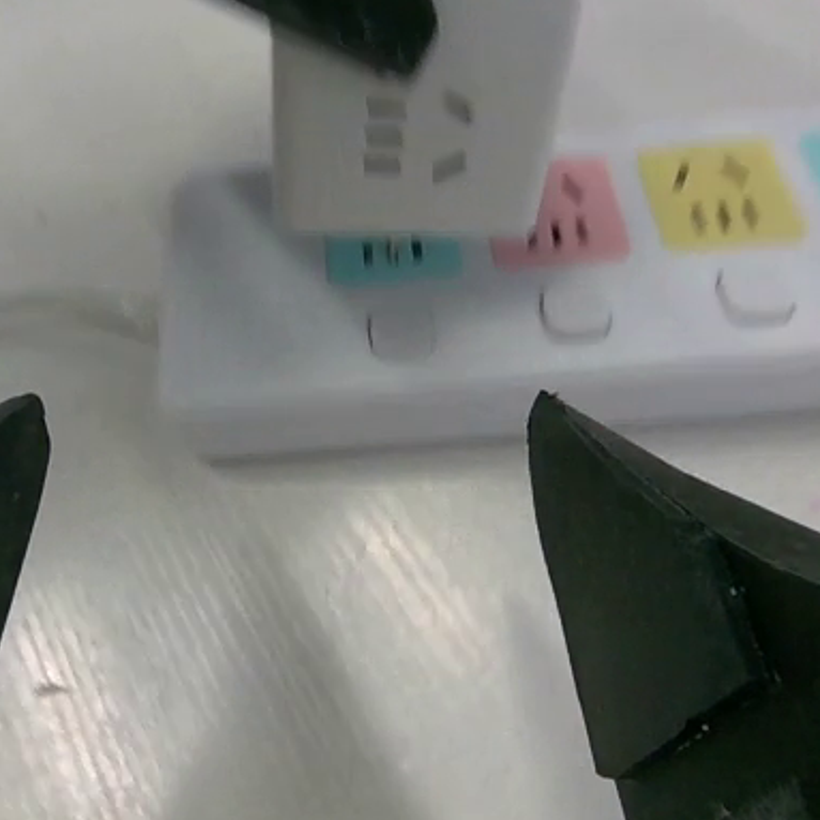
If a tool sweeps the white plug located at column 439, row 148 rightward in the camera image, does the white plug located at column 439, row 148 get closer to the white power strip located at column 735, row 266? Yes
Listing the white power strip located at column 735, row 266 and the white plug located at column 439, row 148 by position from left to right, someone accidentally reversed the order. Which ended up first, the white power strip located at column 735, row 266 or the white plug located at column 439, row 148? The white power strip
